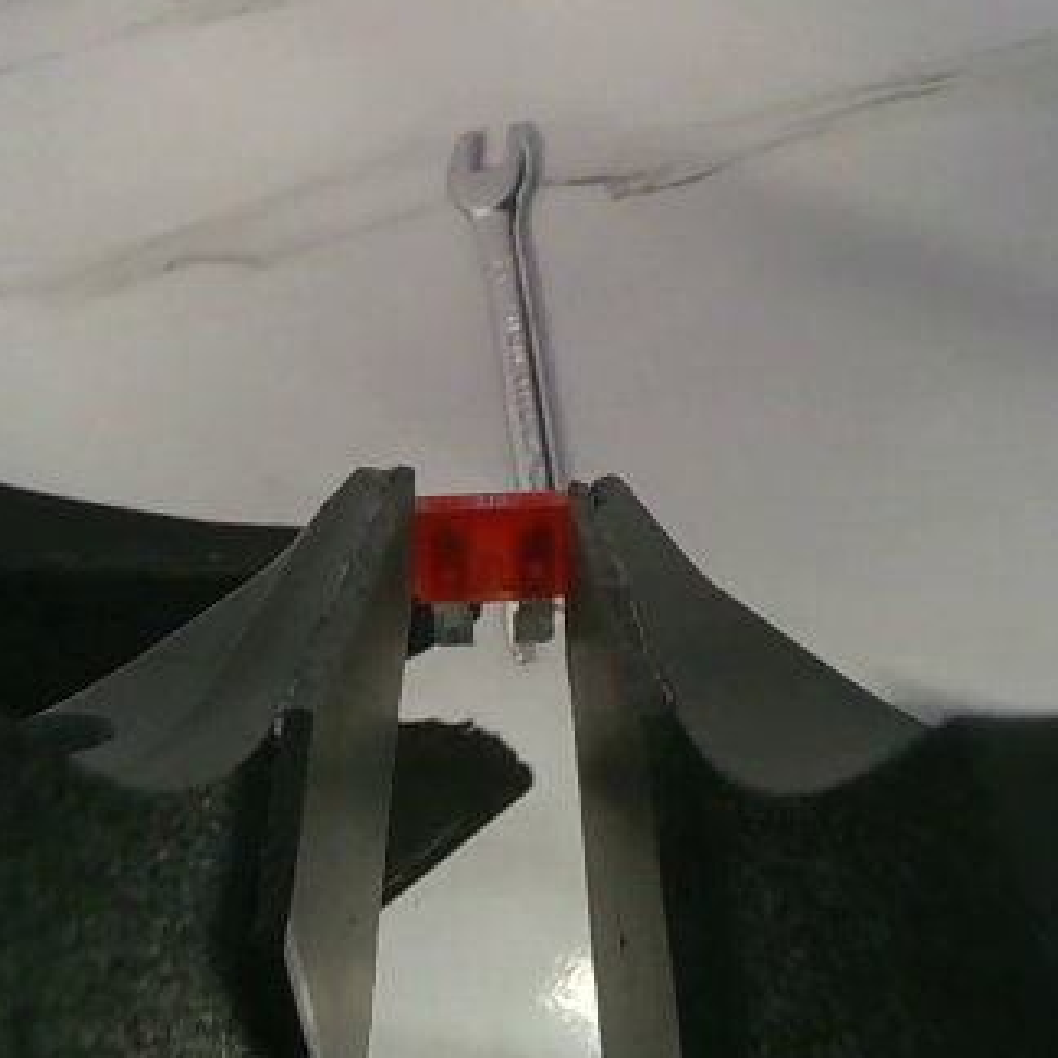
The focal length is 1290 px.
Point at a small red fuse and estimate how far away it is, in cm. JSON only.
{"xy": [491, 546], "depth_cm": 14.0}
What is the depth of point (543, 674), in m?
0.33
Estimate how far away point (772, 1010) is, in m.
0.06
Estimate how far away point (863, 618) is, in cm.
29.4
